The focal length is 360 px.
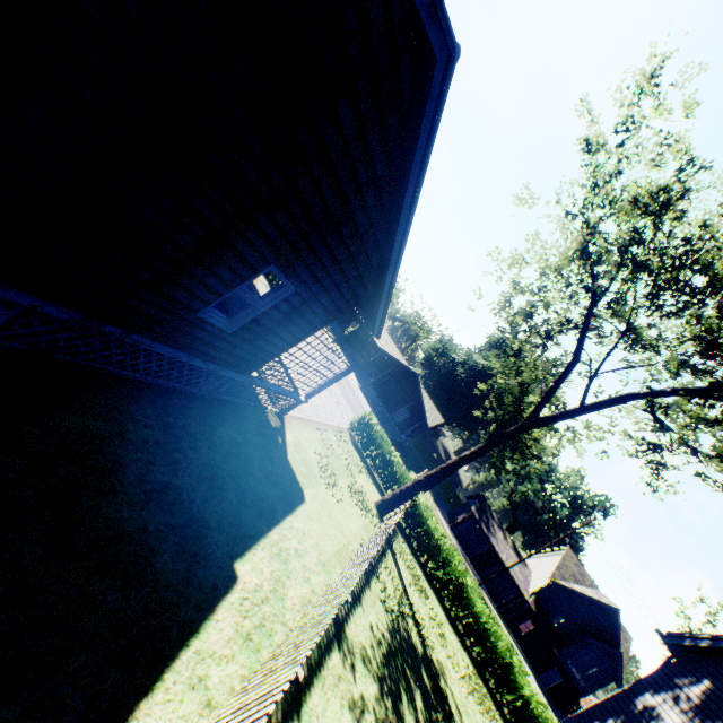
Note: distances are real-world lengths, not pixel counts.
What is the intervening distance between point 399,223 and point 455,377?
60219 mm

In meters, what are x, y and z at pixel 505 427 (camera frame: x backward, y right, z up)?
(-37.78, 15.05, -6.91)

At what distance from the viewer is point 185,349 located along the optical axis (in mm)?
6957

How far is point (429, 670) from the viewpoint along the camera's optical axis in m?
12.2

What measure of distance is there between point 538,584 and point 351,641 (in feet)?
141

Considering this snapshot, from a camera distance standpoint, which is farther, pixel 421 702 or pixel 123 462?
pixel 421 702

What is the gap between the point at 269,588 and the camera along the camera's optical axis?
713 cm

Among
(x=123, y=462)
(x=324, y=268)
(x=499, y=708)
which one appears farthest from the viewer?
(x=499, y=708)

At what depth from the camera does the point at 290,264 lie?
6.42 metres

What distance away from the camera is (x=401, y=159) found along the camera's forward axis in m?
5.50

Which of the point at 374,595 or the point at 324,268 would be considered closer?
the point at 324,268

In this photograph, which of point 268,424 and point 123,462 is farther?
point 268,424

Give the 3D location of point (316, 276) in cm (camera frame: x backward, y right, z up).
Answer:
(-711, -88, 168)

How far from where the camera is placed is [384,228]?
6.91 meters

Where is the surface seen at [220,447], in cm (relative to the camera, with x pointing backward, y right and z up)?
(-841, -327, -201)

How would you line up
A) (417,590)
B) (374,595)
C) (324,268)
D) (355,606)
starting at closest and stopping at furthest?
(324,268) < (355,606) < (374,595) < (417,590)

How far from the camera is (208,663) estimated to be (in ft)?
16.5

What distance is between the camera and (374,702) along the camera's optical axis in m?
8.19

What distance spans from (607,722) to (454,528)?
121 feet

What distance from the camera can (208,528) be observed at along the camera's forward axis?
6547mm

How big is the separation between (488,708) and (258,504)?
52.1 feet

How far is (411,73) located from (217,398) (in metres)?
8.16

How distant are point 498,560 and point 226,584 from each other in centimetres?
4501
